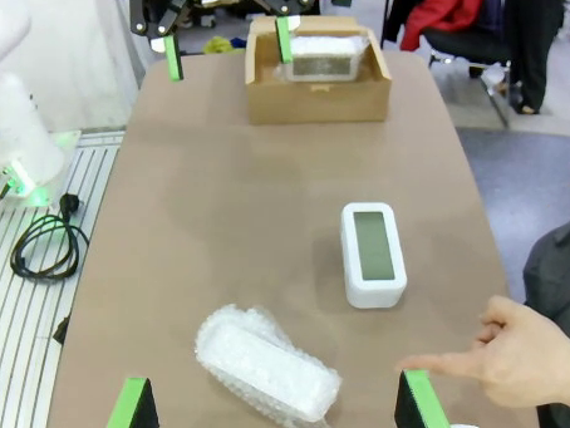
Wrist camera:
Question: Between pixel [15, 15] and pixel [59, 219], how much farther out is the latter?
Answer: by 14.3 cm

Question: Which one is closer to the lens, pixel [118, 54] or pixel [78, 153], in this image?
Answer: Pixel [78, 153], by the look of it.

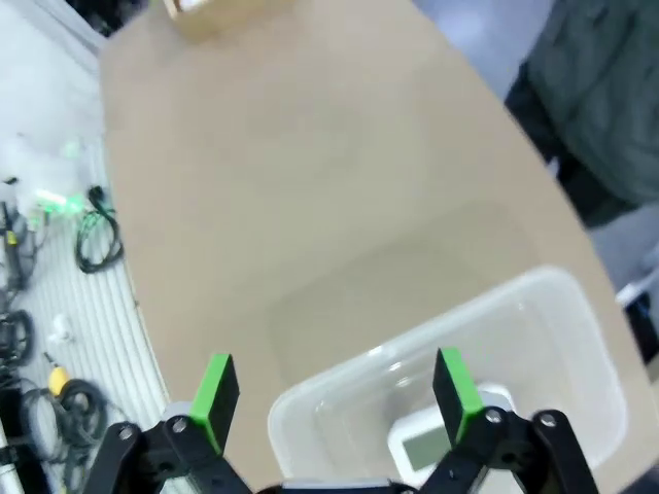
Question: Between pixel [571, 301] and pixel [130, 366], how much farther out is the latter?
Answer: by 34.0 cm

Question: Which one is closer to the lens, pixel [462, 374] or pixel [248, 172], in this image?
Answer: Pixel [462, 374], by the look of it.

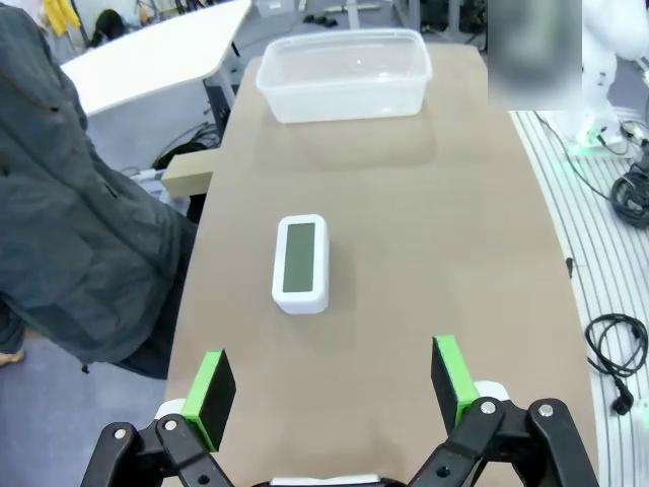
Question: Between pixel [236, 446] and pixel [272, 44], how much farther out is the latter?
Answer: by 28.8 cm

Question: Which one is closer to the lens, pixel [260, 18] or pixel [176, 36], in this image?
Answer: Pixel [176, 36], by the look of it.

